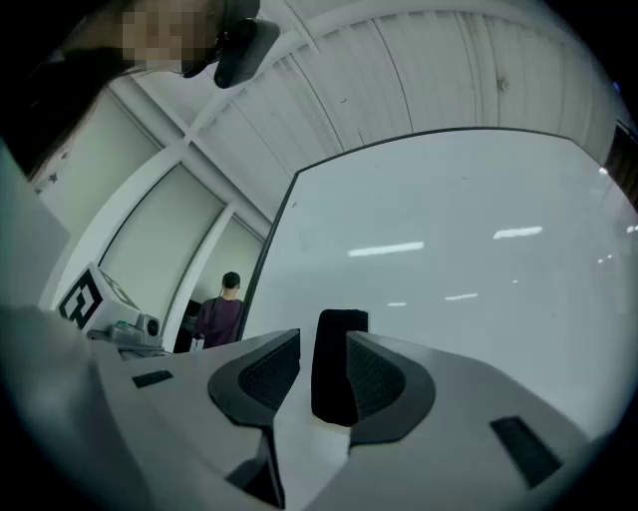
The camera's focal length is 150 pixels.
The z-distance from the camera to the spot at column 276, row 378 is 7.2 cm.
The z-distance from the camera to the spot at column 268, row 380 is 6.5 cm.
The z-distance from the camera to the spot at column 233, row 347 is 6.7 cm.
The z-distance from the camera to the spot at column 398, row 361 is 5.4 cm.
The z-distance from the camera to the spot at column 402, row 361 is 5.4 cm.
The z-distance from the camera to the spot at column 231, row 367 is 4.8 cm.
